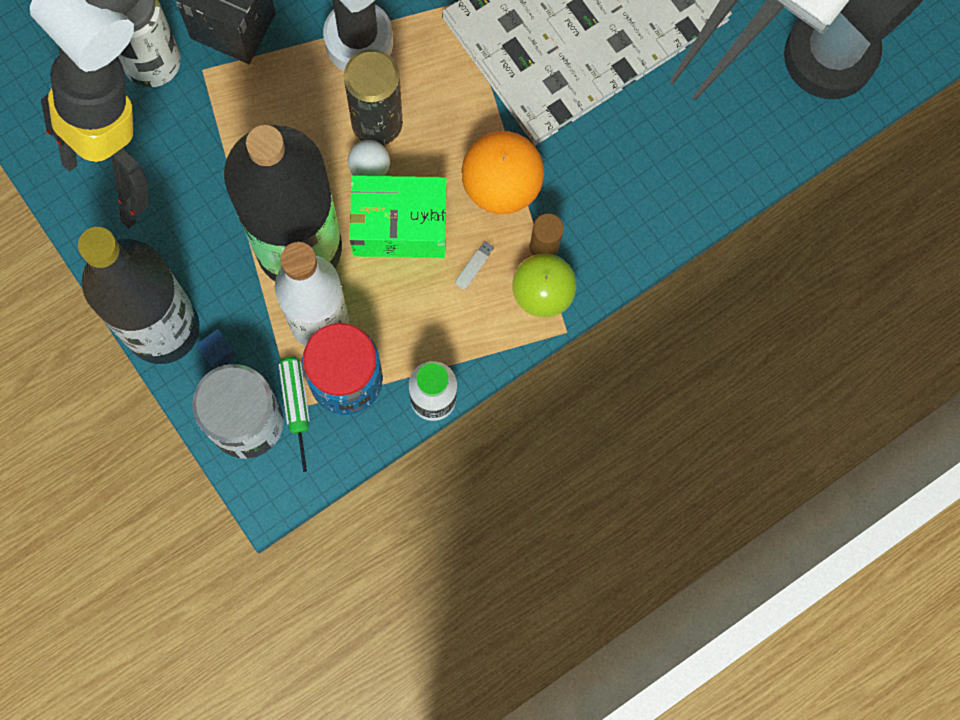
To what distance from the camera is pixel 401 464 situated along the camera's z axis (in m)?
2.176

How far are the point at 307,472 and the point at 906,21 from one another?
2.580 feet

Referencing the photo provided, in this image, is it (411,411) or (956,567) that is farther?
(956,567)

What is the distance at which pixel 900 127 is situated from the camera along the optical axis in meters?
2.294

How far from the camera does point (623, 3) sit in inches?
64.23

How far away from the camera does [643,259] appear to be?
5.229ft

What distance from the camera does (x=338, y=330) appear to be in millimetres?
1462

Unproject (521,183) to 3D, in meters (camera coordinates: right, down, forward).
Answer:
(0.041, -0.173, 1.535)

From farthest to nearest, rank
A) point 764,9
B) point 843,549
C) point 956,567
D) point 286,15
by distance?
point 956,567
point 286,15
point 764,9
point 843,549

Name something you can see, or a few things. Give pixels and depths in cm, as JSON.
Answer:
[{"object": "bottle", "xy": [137, 297], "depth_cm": 135.8}]

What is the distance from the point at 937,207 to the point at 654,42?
0.815 metres

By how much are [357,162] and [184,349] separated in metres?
0.254

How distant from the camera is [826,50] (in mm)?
1574

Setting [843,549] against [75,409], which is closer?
[843,549]

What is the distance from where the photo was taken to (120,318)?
137.4cm

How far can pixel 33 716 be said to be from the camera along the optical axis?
2.095 metres

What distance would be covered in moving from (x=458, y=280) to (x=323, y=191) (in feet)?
0.813

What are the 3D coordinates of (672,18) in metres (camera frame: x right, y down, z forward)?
(0.201, -0.356, 1.629)
